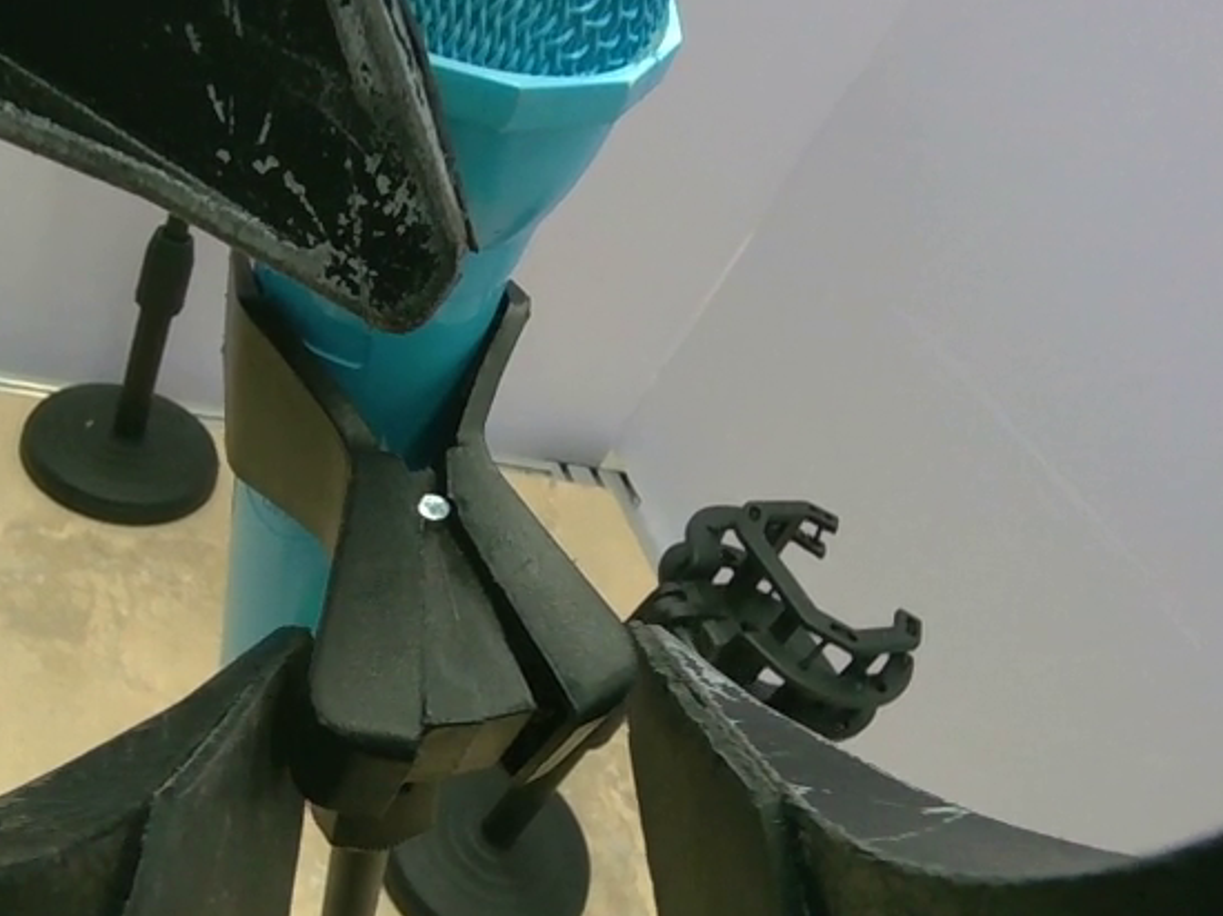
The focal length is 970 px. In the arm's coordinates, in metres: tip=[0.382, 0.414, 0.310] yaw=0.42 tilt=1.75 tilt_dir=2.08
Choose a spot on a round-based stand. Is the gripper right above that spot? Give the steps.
Round-based stand: at (490, 899)
Spot straight below the gripper: below the picture
Offset right in the picture ~ 0.123 m
Offset up in the picture ~ 0.157 m
Picture right, in the arm's axes = (cos(yaw), sin(yaw)) = (cos(0.42), sin(0.42)) = (0.913, 0.408)
Picture up, in the arm's axes = (-sin(yaw), cos(yaw)) = (-0.408, 0.913)
Move = offset right * picture right + offset up * picture up = 0.123 * (0.913, 0.408) + 0.157 * (-0.408, 0.913) = (0.048, 0.194) m
Goal = tip + move = (0.382, 0.414) + (0.048, 0.194) = (0.430, 0.608) m
Length of the move = sqrt(0.048**2 + 0.194**2) = 0.200 m
Lined up (within 0.02 m)? 0.200 >= 0.02, so no
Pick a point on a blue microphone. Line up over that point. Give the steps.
Blue microphone: at (561, 94)
Spot straight below the gripper: below the picture
Offset right in the picture ~ -0.027 m
Offset up in the picture ~ -0.008 m (measured in the arm's xy plane; from this camera angle, the point appears above the landing spot)
Picture right, in the arm's axes = (cos(yaw), sin(yaw)) = (cos(0.42), sin(0.42)) = (0.913, 0.408)
Picture up, in the arm's axes = (-sin(yaw), cos(yaw)) = (-0.408, 0.913)
Move = offset right * picture right + offset up * picture up = -0.027 * (0.913, 0.408) + (-0.008) * (-0.408, 0.913) = (-0.021, -0.018) m
Goal = tip + move = (0.382, 0.414) + (-0.021, -0.018) = (0.361, 0.396) m
Length of the move = sqrt((-0.021)**2 + (-0.018)**2) = 0.028 m
Lined up to begin with (within 0.02 m)? 0.028 >= 0.02, so no
